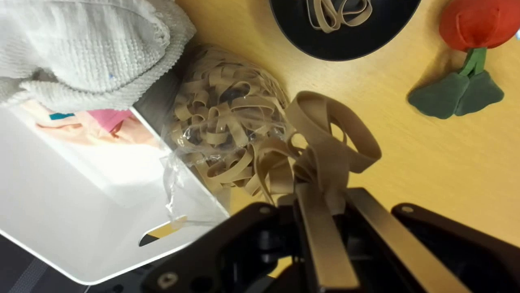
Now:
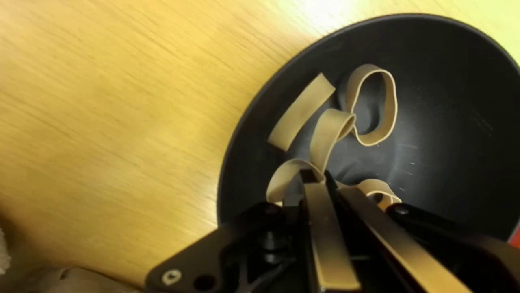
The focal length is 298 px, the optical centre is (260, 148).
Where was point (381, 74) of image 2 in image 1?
out of view
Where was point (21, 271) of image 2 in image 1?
[194, 47]
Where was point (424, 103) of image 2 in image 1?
out of view
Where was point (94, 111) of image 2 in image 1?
out of view
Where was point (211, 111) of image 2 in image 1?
out of view
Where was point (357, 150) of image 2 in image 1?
out of view
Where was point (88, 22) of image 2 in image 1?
out of view
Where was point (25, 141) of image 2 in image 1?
out of view
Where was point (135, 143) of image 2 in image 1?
out of view
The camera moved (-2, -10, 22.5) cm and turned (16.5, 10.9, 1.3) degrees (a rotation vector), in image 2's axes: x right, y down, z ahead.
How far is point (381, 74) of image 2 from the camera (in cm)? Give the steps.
Match in image 1: out of view, so can't triangulate
Estimated depth ≈ 18.1 cm
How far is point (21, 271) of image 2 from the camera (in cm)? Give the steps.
Match in image 1: (194, 47)
Lens distortion: small
With the camera's turn undone = (194, 47) rotated by (-16.5, -10.9, -1.3) degrees = (135, 136)
Disparity in y = 136 - 271 = -135 px
Pixels from centre = 136 - 148 = -12 px
Depth = (focal length × move down - pixels from centre × move ahead) / disparity = (298 × (-10) - (-12) × 22.5) / (-135) = (-2980 - (-270)) / (-135) = -2710 / (-135) = 20.1 cm
